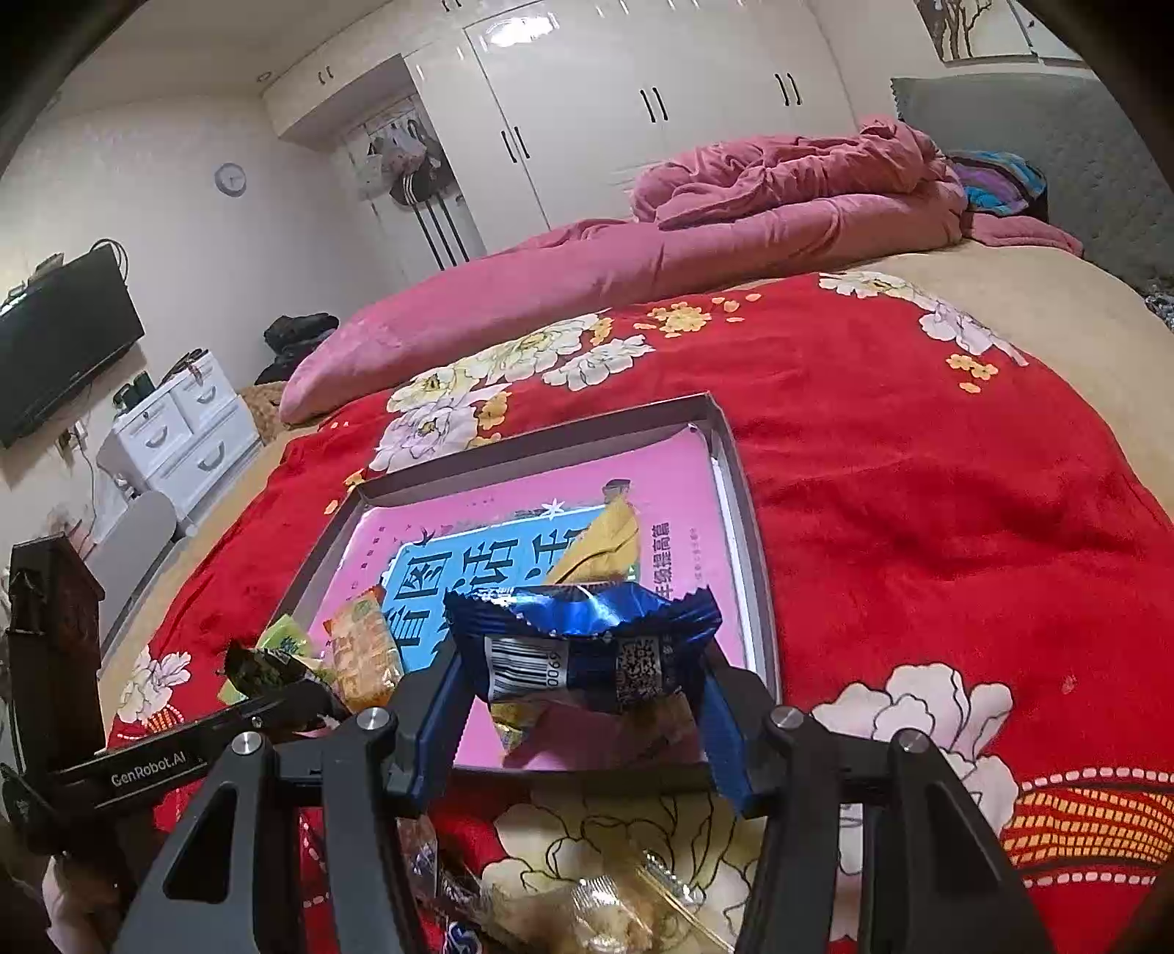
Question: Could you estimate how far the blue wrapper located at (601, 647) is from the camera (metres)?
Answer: 0.094

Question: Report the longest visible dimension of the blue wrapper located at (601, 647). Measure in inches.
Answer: 2.2

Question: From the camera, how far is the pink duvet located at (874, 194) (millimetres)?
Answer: 536

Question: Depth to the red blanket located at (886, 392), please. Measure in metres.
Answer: 0.245

